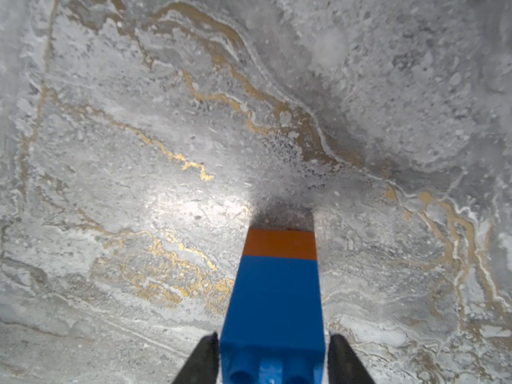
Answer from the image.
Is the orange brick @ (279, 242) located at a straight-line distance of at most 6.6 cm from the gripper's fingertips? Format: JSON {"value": true}
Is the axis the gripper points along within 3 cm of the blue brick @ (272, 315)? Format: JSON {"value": true}
